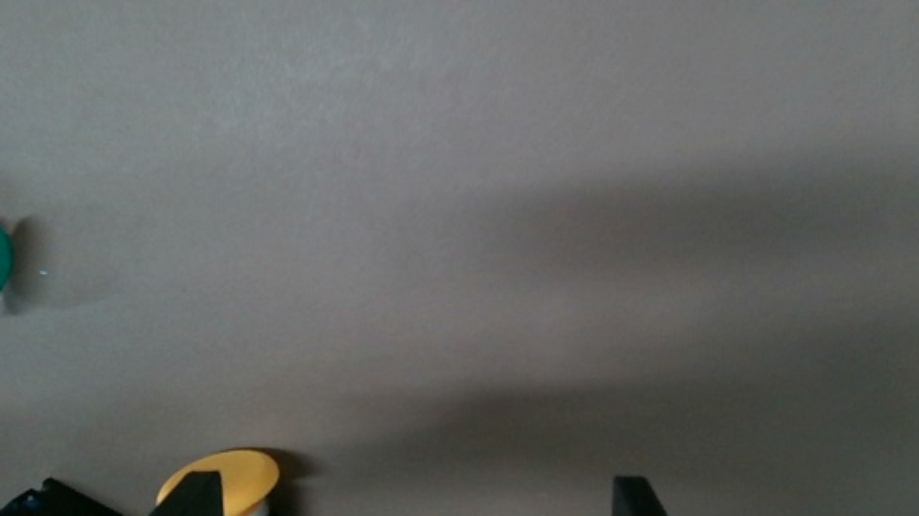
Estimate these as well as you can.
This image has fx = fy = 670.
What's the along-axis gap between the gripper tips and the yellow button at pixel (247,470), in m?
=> 0.055
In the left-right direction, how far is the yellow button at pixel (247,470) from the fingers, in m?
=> 0.062 left
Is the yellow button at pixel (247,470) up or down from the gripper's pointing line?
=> down
